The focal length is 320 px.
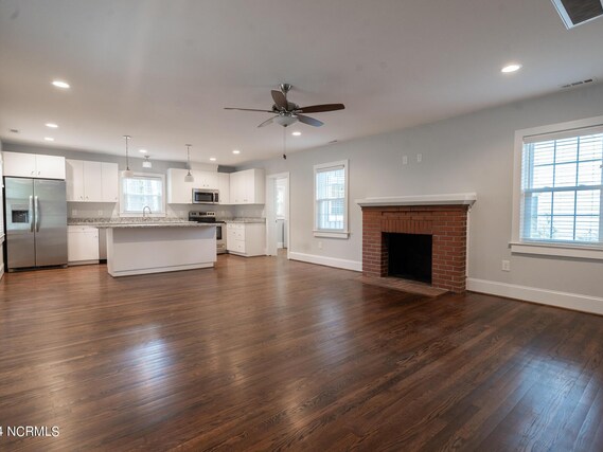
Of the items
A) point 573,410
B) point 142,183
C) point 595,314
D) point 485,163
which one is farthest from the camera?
point 142,183

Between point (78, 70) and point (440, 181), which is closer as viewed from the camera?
point (78, 70)

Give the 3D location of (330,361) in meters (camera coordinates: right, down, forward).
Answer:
(0.21, 1.01, 2.40)

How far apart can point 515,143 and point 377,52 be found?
2443 millimetres

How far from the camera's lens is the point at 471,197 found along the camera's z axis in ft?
14.5

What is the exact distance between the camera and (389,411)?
5.94 feet

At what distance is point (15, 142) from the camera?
642 cm

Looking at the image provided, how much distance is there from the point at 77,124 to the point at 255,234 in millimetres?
4325

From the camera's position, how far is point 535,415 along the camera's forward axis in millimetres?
1787

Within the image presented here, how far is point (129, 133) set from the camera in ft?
18.2

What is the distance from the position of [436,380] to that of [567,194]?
302cm

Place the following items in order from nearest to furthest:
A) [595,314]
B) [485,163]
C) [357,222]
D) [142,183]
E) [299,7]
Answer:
[299,7] → [595,314] → [485,163] → [357,222] → [142,183]

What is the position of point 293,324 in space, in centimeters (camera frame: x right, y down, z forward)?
(-8, 97, 320)

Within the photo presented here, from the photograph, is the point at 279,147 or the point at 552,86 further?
the point at 279,147

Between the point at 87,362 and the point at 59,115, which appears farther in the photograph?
the point at 59,115

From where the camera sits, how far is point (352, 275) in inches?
223

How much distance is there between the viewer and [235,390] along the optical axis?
6.65ft

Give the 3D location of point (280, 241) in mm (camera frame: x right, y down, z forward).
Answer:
(-659, 502, 10168)

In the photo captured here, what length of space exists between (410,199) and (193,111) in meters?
3.36

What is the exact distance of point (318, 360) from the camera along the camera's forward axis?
242 centimetres

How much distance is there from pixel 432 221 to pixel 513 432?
3381 mm

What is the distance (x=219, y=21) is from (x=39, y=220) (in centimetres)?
605

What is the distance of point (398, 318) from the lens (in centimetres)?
338
